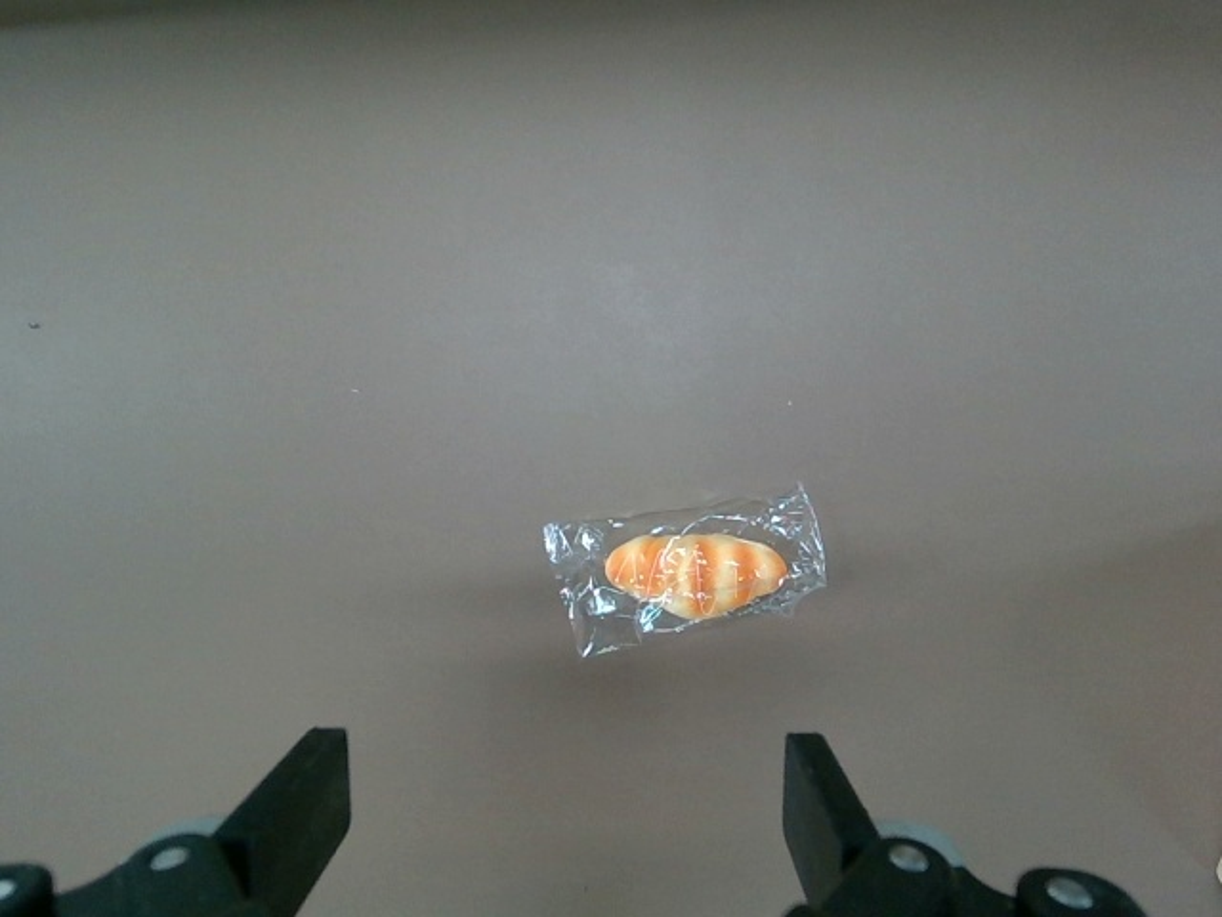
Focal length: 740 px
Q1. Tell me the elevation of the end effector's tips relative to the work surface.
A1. Approximately 0.399 metres.

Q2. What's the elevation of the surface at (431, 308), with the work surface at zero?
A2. Approximately 0.000 metres.

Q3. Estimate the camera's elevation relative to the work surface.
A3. Approximately 0.558 metres.

